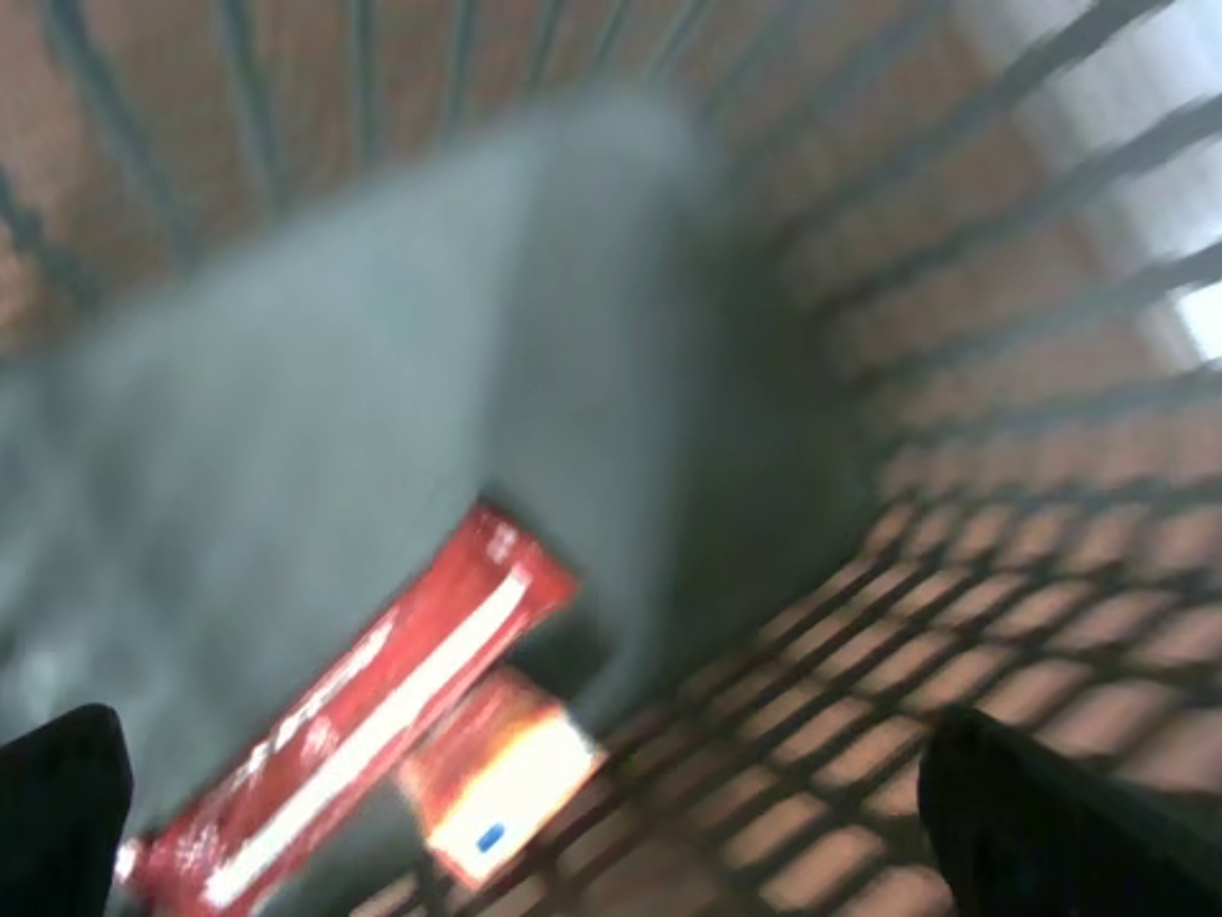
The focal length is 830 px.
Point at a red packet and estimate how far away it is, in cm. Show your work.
Location: (204, 869)
Edge pixels: (309, 691), (387, 772)
Size in pixels = sqrt((387 - 309)^2 + (772 - 691)^2) = 112 px
Real size: about 4.0 cm
Distance from the camera = focal length * real size / size in pixels = 830 * 4.0 / 112 = 29.6 cm
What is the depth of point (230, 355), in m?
0.317
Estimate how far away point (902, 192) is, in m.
0.302
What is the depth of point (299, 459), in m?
0.318
